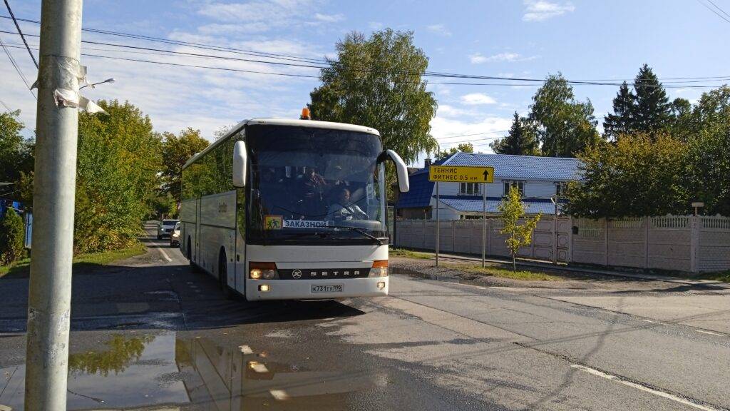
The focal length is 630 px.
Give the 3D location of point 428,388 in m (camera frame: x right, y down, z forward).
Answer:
(0.63, 1.79, 6.14)

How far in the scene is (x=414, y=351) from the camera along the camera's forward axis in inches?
309

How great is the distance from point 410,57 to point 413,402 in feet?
131

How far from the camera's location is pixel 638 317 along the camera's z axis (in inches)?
437

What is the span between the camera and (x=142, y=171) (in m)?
34.5

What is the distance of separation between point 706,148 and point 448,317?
16.0 meters

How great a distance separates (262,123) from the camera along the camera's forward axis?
33.1 ft

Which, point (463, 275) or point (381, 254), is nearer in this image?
point (381, 254)

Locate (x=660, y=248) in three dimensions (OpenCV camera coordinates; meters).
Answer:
(9.94, 1.45, 21.08)

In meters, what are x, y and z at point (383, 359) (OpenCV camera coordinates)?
(0.22, 1.81, 7.40)

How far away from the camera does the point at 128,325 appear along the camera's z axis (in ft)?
31.9

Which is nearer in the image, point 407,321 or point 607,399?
point 607,399

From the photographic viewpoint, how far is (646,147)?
2239 centimetres

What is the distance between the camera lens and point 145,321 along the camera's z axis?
1009 centimetres

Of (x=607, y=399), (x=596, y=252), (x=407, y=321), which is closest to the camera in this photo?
(x=607, y=399)

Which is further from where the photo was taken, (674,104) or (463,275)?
(674,104)

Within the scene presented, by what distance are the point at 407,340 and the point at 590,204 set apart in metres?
16.5

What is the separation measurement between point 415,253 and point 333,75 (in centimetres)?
1673

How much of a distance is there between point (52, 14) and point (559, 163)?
5605cm

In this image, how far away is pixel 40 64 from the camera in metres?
3.80

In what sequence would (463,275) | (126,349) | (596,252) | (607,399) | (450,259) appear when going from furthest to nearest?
(450,259), (596,252), (463,275), (126,349), (607,399)

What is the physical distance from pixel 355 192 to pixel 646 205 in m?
14.9

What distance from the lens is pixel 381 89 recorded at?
141ft
